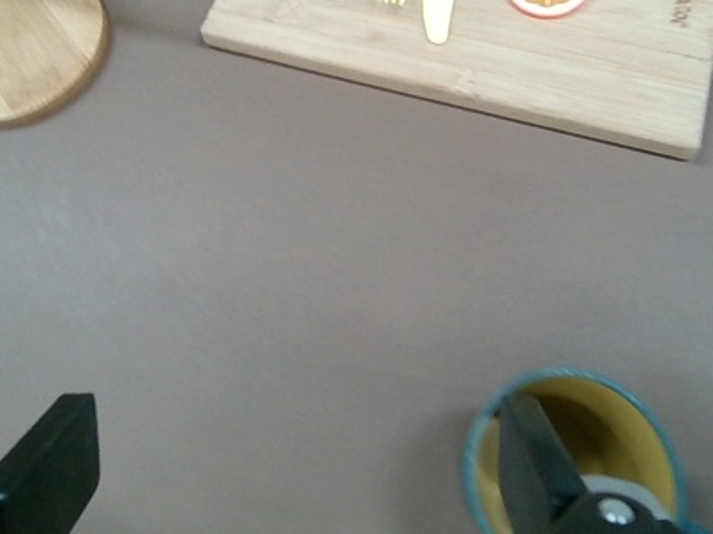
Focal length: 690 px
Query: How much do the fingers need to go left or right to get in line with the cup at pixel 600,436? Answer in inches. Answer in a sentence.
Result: The lateral shift required before the jaws line up with the cup at pixel 600,436 is 4.9 in to the right.
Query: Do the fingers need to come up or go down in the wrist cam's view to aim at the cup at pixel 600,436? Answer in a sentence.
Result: In this camera frame, the fingers aim at the cup at pixel 600,436 once they move down.
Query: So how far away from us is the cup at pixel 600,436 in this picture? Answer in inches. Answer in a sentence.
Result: The range from the camera to the cup at pixel 600,436 is 11.7 in.
